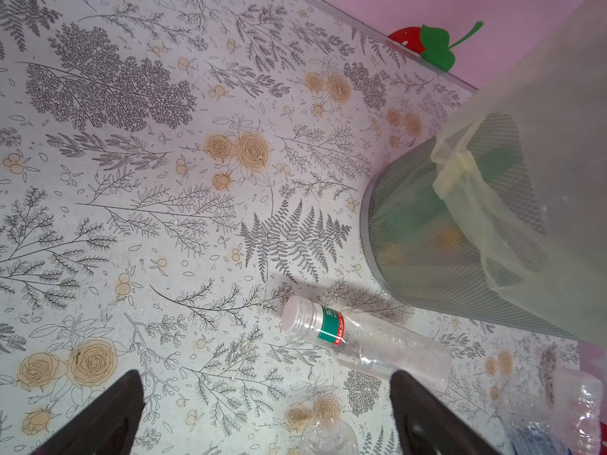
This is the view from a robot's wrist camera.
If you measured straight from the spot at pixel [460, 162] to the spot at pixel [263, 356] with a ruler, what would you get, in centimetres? Best guess: 25.8cm.
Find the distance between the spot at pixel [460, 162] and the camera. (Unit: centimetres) The spot at pixel [460, 162] sits about 22.9cm away.
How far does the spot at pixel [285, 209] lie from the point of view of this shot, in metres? I'd say 0.317m.
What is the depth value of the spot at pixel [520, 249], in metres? Somewhere near 0.187m.
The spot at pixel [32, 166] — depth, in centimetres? Its depth is about 20.4cm.
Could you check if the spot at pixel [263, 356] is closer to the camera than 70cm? Yep
